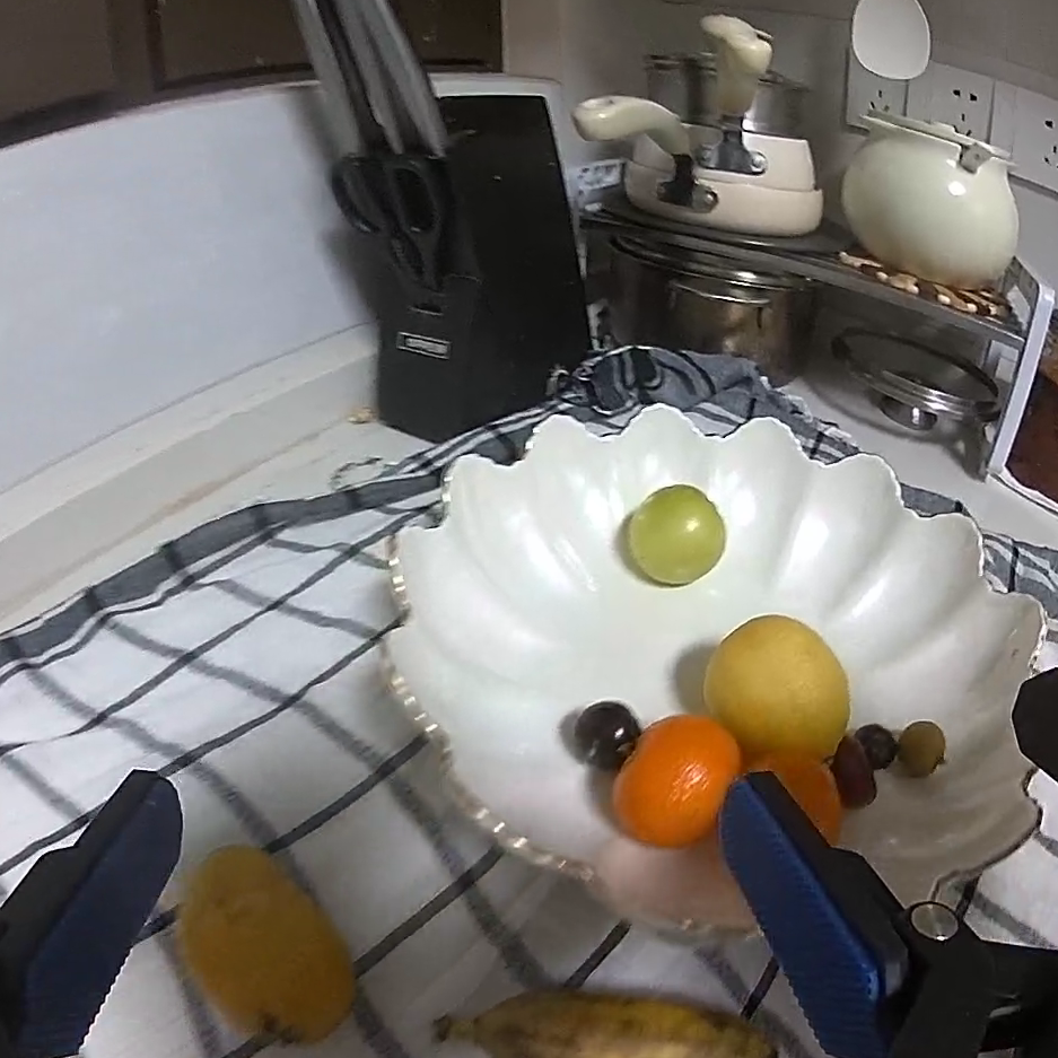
the white scalloped bowl at pixel (889, 540) range from camera ... 30.8 centimetres
the black knife block at pixel (477, 269) range from camera ... 39.0 centimetres
the yellow lemon at pixel (776, 689) range from camera ... 22.9 centimetres
the yellow mango at pixel (264, 943) range from camera ... 18.5 centimetres
the green fruit at pixel (674, 534) range from camera ... 31.9 centimetres
the cream kettle at pixel (928, 207) range from camera ... 37.2 centimetres
